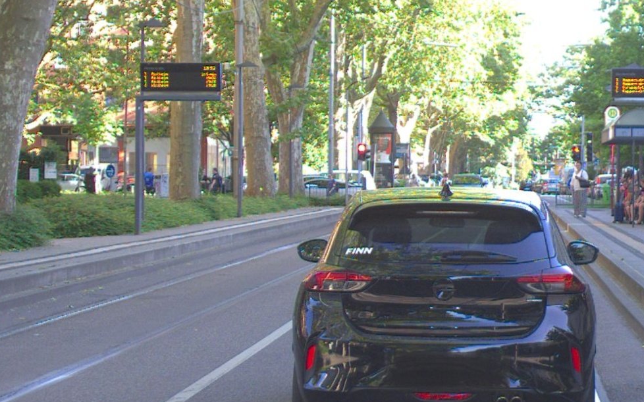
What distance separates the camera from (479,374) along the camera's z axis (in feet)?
38.5

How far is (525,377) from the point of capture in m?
11.7

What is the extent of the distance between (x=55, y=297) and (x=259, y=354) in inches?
310

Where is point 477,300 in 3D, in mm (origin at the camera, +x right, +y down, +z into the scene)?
(813, 517, 11758)

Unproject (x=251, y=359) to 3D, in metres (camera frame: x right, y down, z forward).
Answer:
(-0.56, 1.26, 18.13)

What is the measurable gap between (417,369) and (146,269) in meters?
20.8

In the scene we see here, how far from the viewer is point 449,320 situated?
11638mm

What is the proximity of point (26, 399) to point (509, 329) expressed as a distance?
4.75m

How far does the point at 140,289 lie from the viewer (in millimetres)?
29214

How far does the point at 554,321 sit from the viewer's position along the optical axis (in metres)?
11.8

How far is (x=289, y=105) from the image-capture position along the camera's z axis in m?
79.9

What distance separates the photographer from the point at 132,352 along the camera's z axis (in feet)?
63.1

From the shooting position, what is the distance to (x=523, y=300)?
11.8 m

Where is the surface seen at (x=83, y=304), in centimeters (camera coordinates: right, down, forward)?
(-271, 117, 2585)

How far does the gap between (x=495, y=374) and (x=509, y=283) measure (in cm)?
47

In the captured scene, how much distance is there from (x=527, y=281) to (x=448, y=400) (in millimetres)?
752

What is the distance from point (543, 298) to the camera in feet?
38.4
